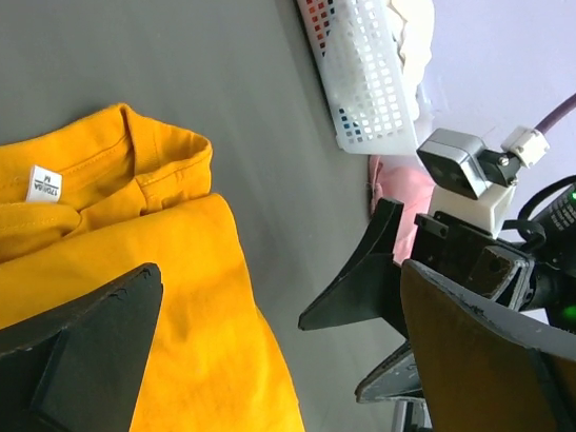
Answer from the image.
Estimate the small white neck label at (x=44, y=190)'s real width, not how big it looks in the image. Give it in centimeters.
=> 1.3 centimeters wide.
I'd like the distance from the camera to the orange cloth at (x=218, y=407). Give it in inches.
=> 7.9 inches from the camera.
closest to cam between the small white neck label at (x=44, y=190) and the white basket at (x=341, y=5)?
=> Should be the small white neck label.
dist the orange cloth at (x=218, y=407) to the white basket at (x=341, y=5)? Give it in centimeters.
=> Straight line: 44.4 centimeters.
